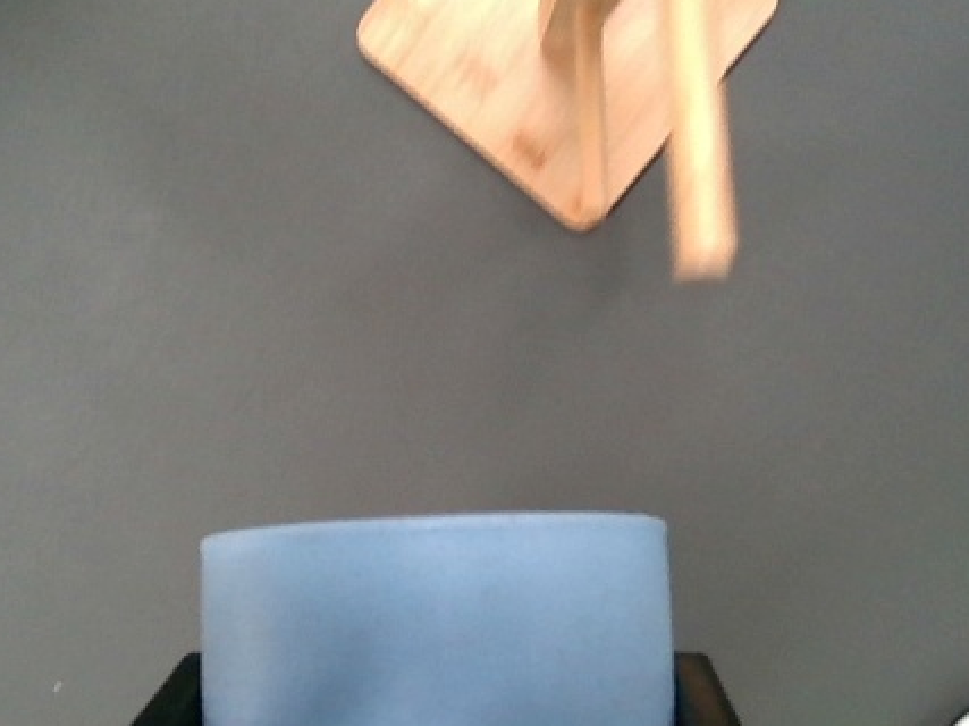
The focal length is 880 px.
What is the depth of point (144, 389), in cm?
50.7
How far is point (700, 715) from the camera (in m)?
0.129
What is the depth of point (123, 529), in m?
0.528
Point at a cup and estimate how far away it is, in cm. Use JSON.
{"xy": [439, 690], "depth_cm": 10.4}
